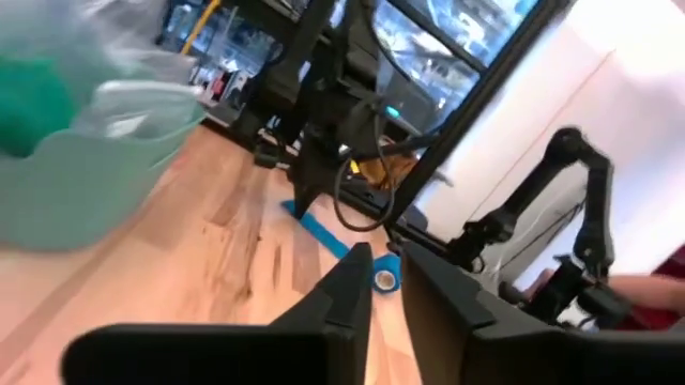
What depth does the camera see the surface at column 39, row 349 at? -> It's roughly 20.4 centimeters from the lens.
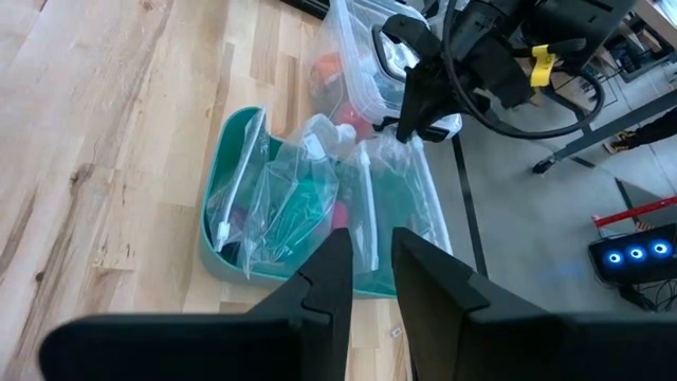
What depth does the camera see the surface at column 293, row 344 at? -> It's roughly 3.6 centimeters from the lens.
